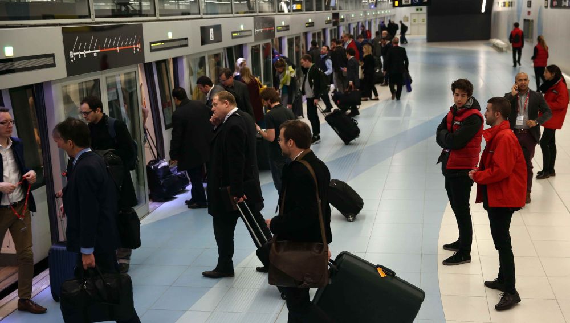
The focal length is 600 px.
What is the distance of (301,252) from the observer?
3.62 meters

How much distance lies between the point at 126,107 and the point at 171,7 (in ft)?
6.90

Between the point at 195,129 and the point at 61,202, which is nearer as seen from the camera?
the point at 61,202

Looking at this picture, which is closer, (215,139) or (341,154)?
(215,139)

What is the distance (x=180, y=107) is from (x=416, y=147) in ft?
16.4

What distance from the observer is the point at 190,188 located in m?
8.92

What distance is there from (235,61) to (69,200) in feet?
27.1

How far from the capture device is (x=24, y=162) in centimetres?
499

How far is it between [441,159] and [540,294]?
1435 millimetres

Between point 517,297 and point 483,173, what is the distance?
1.03 m

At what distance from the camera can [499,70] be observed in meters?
22.9

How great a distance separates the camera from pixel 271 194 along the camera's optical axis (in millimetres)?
8281

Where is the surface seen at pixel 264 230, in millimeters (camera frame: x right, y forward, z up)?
(-191, 5500, -633)

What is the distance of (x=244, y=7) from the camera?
12.5 metres

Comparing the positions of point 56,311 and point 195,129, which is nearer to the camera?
point 56,311

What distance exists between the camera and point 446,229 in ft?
21.7

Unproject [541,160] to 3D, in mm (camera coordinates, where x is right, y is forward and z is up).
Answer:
(4035, 9414, 9)

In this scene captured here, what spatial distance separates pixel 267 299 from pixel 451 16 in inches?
1697

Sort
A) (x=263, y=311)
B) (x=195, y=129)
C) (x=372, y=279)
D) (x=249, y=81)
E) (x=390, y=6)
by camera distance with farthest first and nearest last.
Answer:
(x=390, y=6), (x=249, y=81), (x=195, y=129), (x=263, y=311), (x=372, y=279)

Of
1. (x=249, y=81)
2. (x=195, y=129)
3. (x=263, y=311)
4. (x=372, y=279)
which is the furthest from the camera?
(x=249, y=81)

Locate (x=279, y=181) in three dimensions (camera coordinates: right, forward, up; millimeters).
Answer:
(-64, 7102, -236)

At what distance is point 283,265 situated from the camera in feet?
12.0

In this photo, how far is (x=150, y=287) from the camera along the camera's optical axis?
545cm
